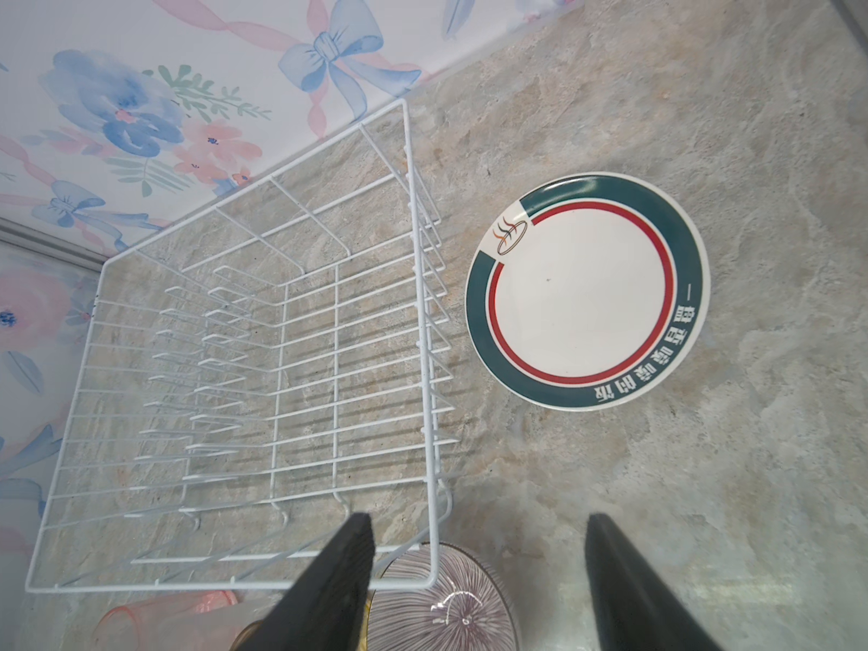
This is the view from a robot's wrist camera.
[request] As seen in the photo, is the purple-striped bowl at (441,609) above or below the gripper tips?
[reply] Below.
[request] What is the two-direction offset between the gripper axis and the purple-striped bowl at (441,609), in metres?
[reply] 0.026 metres left and 0.226 metres down.
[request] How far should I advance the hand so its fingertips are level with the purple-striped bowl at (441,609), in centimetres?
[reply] About 9.9 centimetres.
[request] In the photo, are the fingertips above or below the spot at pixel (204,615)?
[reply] Above.
